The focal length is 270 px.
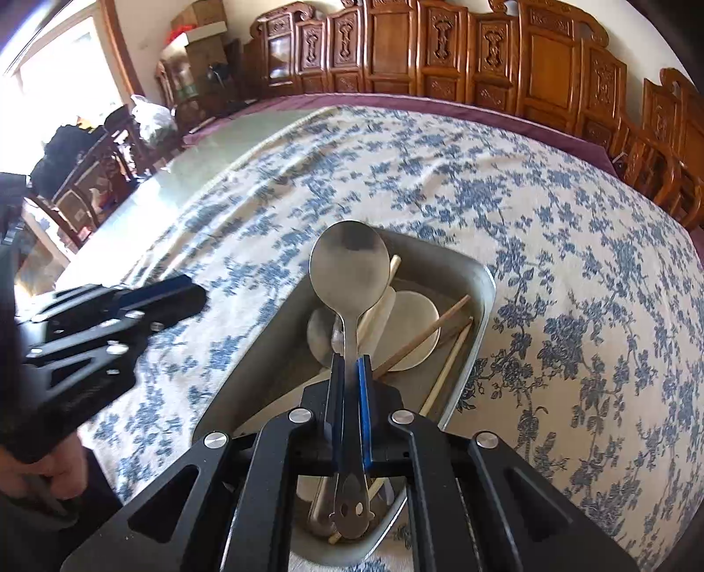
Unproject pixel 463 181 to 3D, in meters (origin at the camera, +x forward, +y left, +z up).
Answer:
(0.315, -0.151, 0.154)

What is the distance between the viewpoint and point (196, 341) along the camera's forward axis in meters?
0.230

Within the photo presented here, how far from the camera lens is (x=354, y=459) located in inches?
3.42

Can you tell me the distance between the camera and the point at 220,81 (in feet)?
3.631

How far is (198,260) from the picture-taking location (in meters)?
0.296

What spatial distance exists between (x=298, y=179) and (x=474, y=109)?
0.890m

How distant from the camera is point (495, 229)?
0.844 ft

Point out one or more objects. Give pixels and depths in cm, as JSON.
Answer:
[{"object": "metal tray", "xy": [484, 281], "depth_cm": 16.9}, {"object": "large steel spoon", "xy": [349, 263], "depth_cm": 14.2}]

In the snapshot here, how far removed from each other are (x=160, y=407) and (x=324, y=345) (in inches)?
6.84

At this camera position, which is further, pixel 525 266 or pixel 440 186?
pixel 440 186

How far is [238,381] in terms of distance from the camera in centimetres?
15.3

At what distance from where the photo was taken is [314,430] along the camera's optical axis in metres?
0.078

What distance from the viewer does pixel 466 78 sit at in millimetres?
771

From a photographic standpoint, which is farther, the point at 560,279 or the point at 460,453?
the point at 560,279

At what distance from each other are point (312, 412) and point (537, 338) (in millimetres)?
198

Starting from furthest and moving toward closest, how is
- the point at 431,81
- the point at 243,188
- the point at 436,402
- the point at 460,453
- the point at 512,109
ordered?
the point at 431,81 → the point at 512,109 → the point at 243,188 → the point at 436,402 → the point at 460,453

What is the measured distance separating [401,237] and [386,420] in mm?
142

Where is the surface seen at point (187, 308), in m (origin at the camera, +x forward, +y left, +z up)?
(0.133, 0.092, -0.007)
